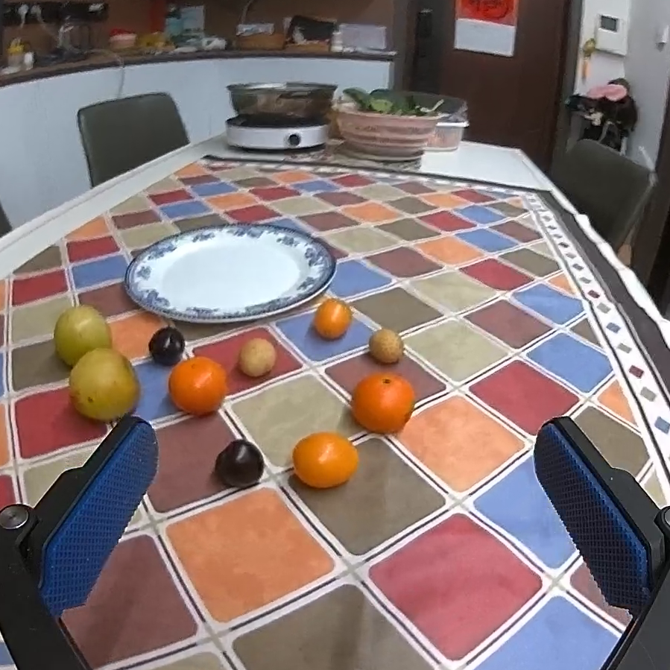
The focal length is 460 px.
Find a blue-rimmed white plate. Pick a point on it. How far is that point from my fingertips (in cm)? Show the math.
Where the fingertips would meet: at (350, 410), depth ≈ 12.9 cm
Blue-rimmed white plate: at (237, 272), depth ≈ 46.5 cm
Forward = object depth − fingertip depth = 46.5 − 12.9 = 33.6 cm
Right of the fingertips ≈ -11.3 cm
Down from the fingertips ≈ -4.8 cm
Total distance = √(forward² + right² + down²) = √(33.6² + (-11.3)² + (-4.8)²) = 35.8 cm
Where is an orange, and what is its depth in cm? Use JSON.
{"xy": [324, 457], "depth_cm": 23.4}
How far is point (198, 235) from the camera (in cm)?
52.7
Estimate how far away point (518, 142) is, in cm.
239.0
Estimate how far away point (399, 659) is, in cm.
15.3
